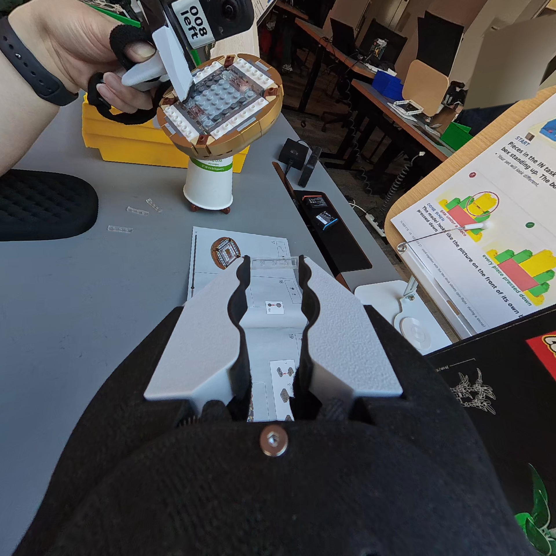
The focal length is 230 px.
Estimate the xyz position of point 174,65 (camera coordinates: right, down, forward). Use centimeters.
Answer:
(-8.0, -16.4, 18.1)

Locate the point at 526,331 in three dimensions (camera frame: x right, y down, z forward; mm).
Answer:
(156, 33, 147)

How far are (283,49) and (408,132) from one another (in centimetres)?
328.7

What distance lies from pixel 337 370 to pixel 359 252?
48.9cm

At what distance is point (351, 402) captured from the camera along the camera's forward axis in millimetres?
64

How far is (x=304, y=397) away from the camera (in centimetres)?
29.8

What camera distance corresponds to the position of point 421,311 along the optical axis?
46.7 centimetres

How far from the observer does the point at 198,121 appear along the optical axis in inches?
7.04

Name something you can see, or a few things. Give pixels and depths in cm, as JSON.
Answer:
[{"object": "grey table", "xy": [75, 301], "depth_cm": 28.3}, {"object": "upturned paper cup", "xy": [209, 186], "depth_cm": 39.4}, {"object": "open instruction booklet", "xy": [264, 288], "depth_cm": 37.3}, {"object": "yellow bin", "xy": [126, 144], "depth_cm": 41.7}, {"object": "sheet", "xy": [481, 240], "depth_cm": 27.7}]

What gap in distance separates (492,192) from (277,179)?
1.407ft

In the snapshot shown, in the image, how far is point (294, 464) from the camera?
0.047m

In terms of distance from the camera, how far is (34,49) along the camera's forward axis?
0.222 m

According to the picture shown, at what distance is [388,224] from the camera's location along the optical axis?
1.196 feet

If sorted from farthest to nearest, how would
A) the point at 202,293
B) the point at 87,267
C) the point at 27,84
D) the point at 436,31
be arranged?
the point at 436,31 > the point at 87,267 > the point at 27,84 > the point at 202,293

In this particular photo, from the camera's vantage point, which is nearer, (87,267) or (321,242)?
(87,267)

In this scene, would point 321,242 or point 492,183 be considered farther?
point 321,242

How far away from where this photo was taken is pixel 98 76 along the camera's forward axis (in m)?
0.239

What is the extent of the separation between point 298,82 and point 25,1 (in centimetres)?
386.8
